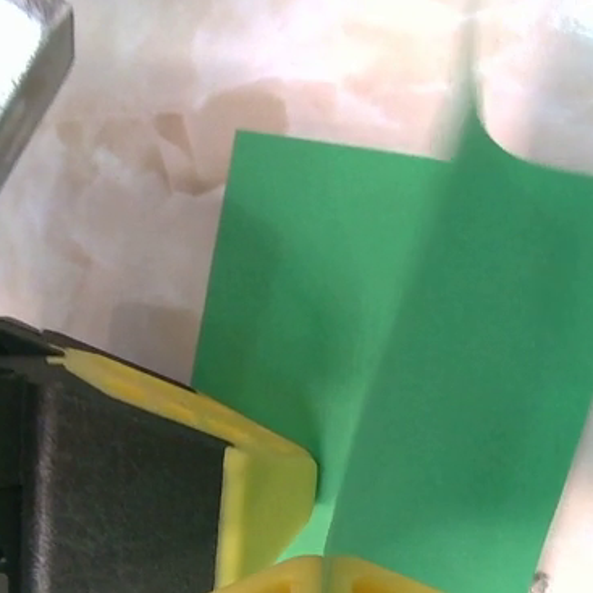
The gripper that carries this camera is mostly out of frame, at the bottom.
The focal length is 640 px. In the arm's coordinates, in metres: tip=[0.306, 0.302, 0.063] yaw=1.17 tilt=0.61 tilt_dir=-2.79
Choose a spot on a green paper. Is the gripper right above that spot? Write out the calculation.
Green paper: pixel (412, 312)
Where the gripper would land: (426, 503)
Error right in the picture ≈ -0.003 m
Error up in the picture ≈ 0.042 m
Picture right, in the arm's axes = (cos(yaw), sin(yaw)) = (cos(1.17), sin(1.17)) = (0.390, 0.921)
Picture up, in the arm's axes = (-sin(yaw), cos(yaw)) = (-0.921, 0.390)
Move = error right * picture right + error up * picture up = -0.003 * (0.390, 0.921) + 0.042 * (-0.921, 0.390) = (-0.040, 0.014) m
Target = tip + move = (0.306, 0.302) + (-0.040, 0.014) = (0.266, 0.316) m
Distance to move = sqrt((-0.040)^2 + 0.014^2) = 0.042 m
Lined up (within 0.02 m)? 0.042 >= 0.02, so no
